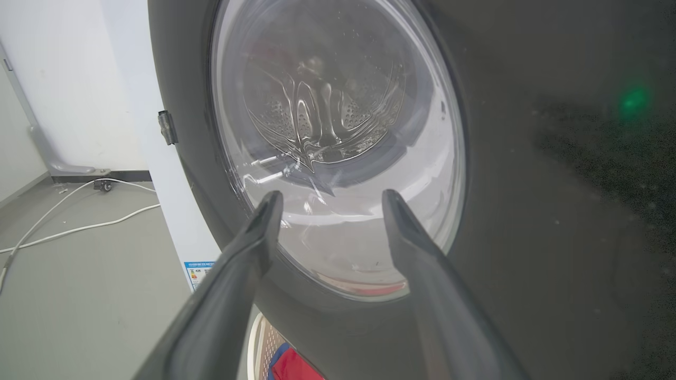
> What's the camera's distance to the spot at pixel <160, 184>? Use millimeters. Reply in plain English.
The distance from the camera to the spot at pixel <160, 184> comes out to 439 mm.
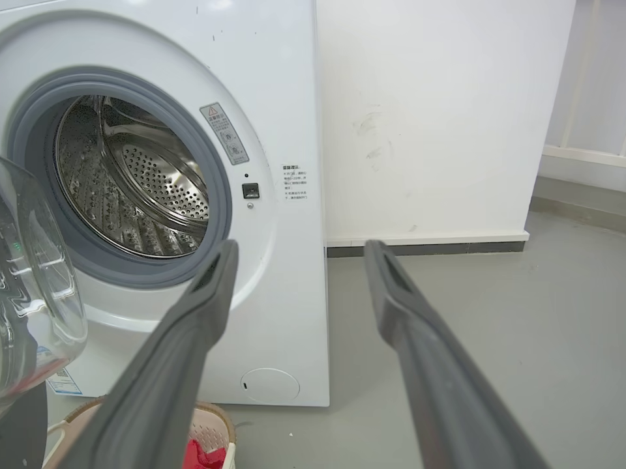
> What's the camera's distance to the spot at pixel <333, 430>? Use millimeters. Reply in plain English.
The distance from the camera to the spot at pixel <333, 430> comes out to 633 mm.
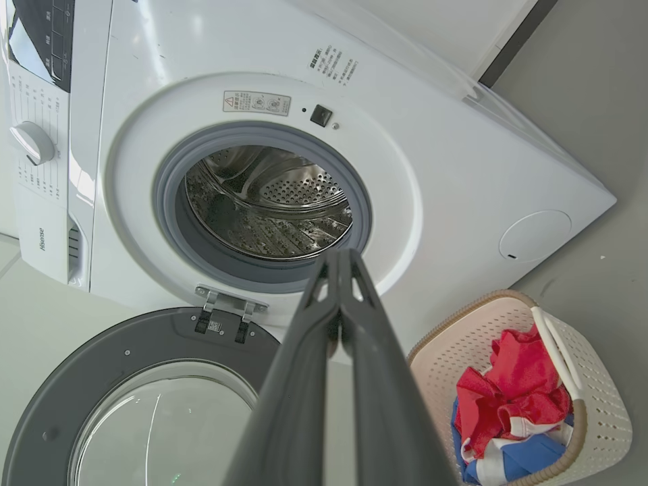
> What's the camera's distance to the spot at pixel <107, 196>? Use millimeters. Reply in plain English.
The distance from the camera to the spot at pixel <107, 196> comes out to 486 mm.
